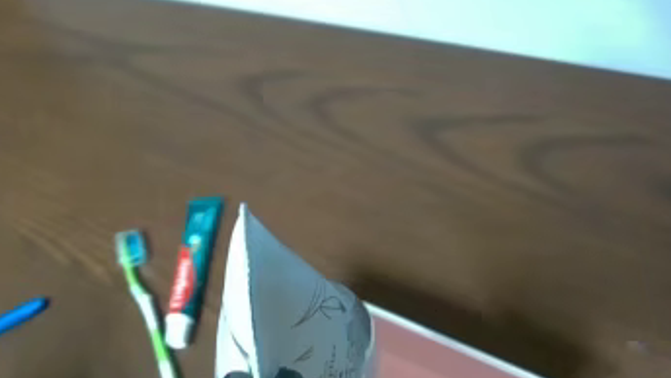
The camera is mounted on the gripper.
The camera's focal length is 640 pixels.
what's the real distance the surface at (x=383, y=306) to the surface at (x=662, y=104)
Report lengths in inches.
It comes to 11.1 inches.
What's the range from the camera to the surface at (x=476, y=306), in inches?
Its depth is about 19.4 inches.
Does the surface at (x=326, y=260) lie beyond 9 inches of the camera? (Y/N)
Y
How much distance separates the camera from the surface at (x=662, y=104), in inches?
Close to 21.7 inches.
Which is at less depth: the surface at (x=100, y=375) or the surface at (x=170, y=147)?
The surface at (x=100, y=375), it seems.
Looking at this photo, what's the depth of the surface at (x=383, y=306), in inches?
20.0 inches from the camera.
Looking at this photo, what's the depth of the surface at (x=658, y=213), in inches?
About 19.8 inches from the camera.
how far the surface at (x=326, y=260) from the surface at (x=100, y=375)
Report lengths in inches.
Roughly 8.6 inches.
